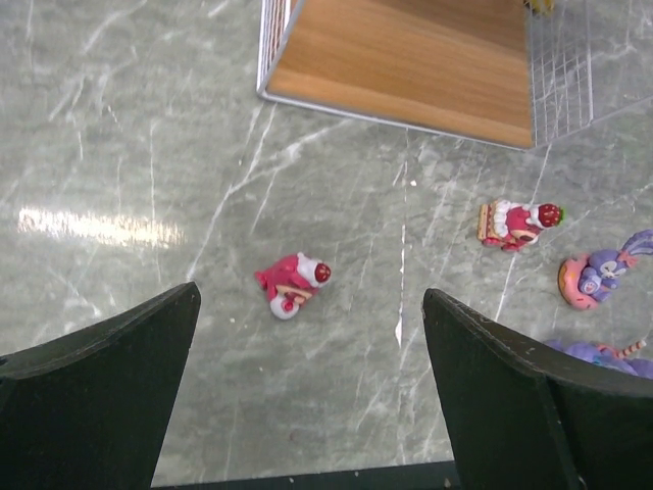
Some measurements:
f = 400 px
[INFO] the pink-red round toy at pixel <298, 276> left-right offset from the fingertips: 1.3 centimetres to the left
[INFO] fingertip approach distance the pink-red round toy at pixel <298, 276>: 7.8 centimetres
